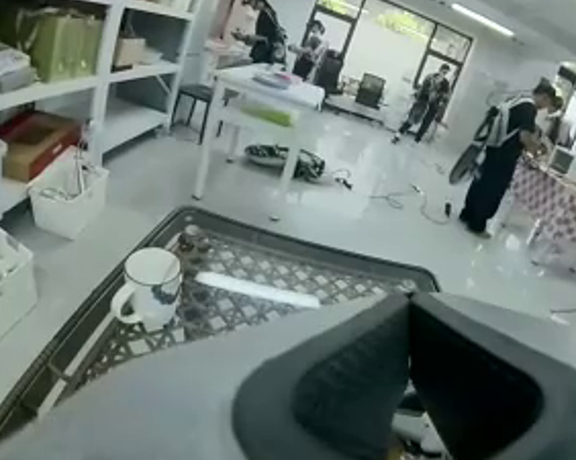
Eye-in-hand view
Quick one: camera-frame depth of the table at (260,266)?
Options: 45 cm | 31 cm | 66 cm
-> 66 cm
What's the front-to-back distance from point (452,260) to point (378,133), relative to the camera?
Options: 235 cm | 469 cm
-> 235 cm
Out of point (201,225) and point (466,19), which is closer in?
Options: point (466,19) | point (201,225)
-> point (201,225)
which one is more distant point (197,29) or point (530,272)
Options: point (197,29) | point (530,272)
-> point (197,29)
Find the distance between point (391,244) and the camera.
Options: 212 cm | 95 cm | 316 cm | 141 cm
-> 212 cm
